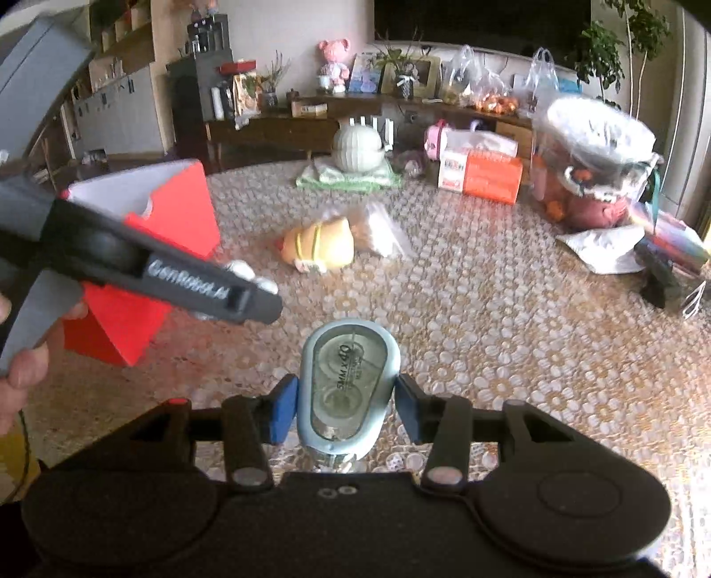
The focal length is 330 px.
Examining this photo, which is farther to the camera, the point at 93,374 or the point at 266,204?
the point at 266,204

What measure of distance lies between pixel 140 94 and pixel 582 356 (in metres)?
3.551

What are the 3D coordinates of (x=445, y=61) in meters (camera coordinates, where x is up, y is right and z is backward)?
(1.351, 0.534, -1.425)

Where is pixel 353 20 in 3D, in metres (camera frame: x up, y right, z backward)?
(1.736, 0.028, -1.475)

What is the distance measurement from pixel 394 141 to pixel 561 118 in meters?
1.664

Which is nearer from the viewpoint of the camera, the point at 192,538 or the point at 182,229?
the point at 192,538

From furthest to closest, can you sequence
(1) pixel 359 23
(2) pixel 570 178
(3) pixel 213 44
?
(3) pixel 213 44, (1) pixel 359 23, (2) pixel 570 178

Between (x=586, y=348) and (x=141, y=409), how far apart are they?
0.389 meters

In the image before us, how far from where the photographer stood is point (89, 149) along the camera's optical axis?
10.497 feet

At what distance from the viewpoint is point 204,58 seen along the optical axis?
70.54 inches

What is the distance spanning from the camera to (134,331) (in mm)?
247

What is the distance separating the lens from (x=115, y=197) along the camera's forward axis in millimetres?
362

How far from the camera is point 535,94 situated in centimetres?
119.4

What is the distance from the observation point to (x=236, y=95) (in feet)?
6.259

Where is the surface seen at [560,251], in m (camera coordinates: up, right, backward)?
(0.069, 0.281, -0.373)

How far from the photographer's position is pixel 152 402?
0.221 metres

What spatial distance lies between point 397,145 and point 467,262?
1.711m

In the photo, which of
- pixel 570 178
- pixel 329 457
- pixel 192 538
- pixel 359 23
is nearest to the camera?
pixel 192 538

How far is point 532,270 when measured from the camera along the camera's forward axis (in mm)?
343

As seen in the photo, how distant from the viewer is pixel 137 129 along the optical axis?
2503 millimetres

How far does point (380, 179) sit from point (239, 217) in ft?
0.766

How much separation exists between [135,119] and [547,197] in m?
3.579

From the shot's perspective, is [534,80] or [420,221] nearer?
[420,221]
